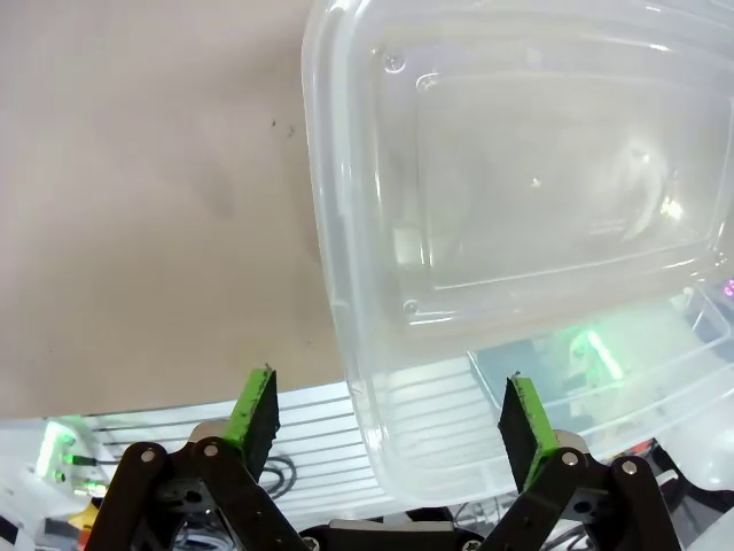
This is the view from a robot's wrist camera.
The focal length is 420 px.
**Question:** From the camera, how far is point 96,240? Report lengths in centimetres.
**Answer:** 18.3 centimetres

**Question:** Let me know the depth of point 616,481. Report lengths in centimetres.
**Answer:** 8.3 centimetres

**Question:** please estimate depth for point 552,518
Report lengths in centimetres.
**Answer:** 7.5 centimetres

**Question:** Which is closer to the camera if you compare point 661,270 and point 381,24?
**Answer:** point 381,24

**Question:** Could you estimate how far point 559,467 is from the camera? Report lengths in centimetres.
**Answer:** 9.1 centimetres

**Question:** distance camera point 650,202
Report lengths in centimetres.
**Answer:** 21.8 centimetres

